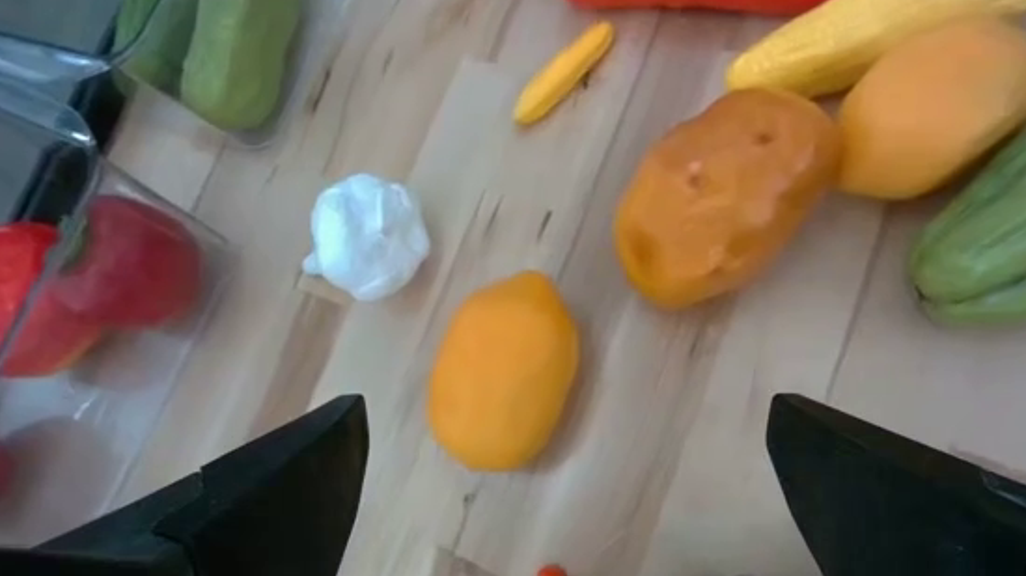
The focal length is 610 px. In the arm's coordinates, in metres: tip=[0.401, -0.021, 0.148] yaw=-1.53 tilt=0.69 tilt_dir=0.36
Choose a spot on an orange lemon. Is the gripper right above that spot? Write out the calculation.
Orange lemon: pixel (502, 370)
Spot straight below the gripper: (633, 474)
Gap right in the picture ≈ -0.042 m
Gap up in the picture ≈ 0.036 m
Picture right, in the arm's axes = (cos(yaw), sin(yaw)) = (cos(-1.53), sin(-1.53)) = (0.041, -0.999)
Picture up, in the arm's axes = (-sin(yaw), cos(yaw)) = (0.999, 0.041)
Move = gap right × picture right + gap up × picture up = -0.042 × (0.041, -0.999) + 0.036 × (0.999, 0.041) = (0.034, 0.043) m
Target = tip + move = (0.401, -0.021) + (0.034, 0.043) = (0.435, 0.022) m
Distance to move = √(0.034² + 0.043²) = 0.055 m
Lined up (within 0.02 m)? 0.055 ≥ 0.02, so no
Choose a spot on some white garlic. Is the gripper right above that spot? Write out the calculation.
White garlic: pixel (368, 239)
Spot straight below the gripper: (633, 474)
Gap right in the picture ≈ -0.106 m
Gap up in the picture ≈ 0.099 m
Picture right, in the arm's axes = (cos(yaw), sin(yaw)) = (cos(-1.53), sin(-1.53)) = (0.041, -0.999)
Picture up, in the arm's axes = (-sin(yaw), cos(yaw)) = (0.999, 0.041)
Move = gap right × picture right + gap up × picture up = -0.106 × (0.041, -0.999) + 0.099 × (0.999, 0.041) = (0.095, 0.110) m
Target = tip + move = (0.401, -0.021) + (0.095, 0.110) = (0.496, 0.089) m
Distance to move = √(0.095² + 0.110²) = 0.145 m
Lined up (within 0.02 m)? 0.145 ≥ 0.02, so no
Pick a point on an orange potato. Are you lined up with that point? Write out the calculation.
Orange potato: pixel (722, 191)
Spot straight below the gripper: (633, 474)
Gap right in the picture ≈ 0.041 m
Gap up in the picture ≈ 0.093 m
Picture right, in the arm's axes = (cos(yaw), sin(yaw)) = (cos(-1.53), sin(-1.53)) = (0.041, -0.999)
Picture up, in the arm's axes = (-sin(yaw), cos(yaw)) = (0.999, 0.041)
Move = gap right × picture right + gap up × picture up = 0.041 × (0.041, -0.999) + 0.093 × (0.999, 0.041) = (0.095, -0.037) m
Target = tip + move = (0.401, -0.021) + (0.095, -0.037) = (0.496, -0.058) m
Distance to move = √(0.095² + (-0.037)²) = 0.102 m
Lined up (within 0.02 m)? 0.102 ≥ 0.02, so no
